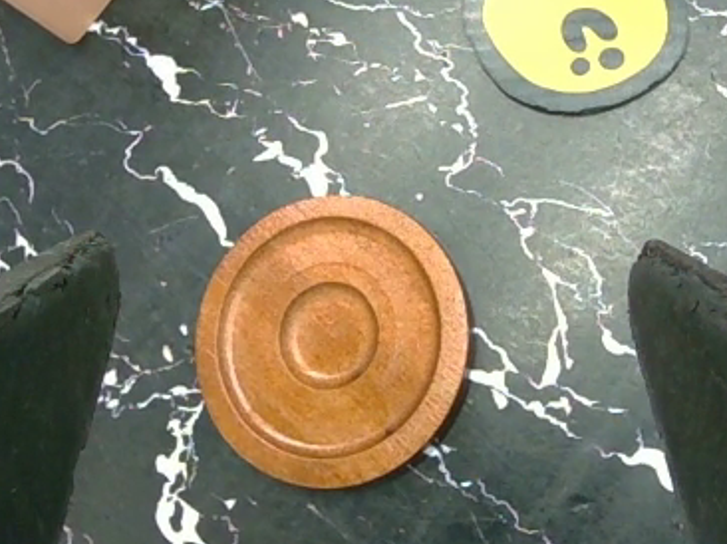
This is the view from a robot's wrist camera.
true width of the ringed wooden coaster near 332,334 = 0.107 m.
